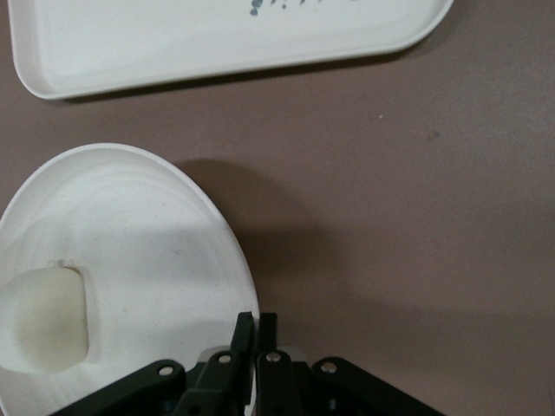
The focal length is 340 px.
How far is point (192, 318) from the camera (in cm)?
18.9
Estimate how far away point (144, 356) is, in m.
0.20
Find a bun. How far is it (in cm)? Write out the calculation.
Position in the image: (42, 320)
Edge pixels: (44, 268), (44, 373)
Size in pixels = 373 - 268 = 105 px
Physical size ≈ 5.9 cm
Distance from the camera = focal length * physical size / size in pixels = 340 * 5.9 / 105 = 19.1 cm
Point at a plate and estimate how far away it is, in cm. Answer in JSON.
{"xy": [147, 234], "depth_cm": 19.4}
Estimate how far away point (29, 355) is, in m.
0.18
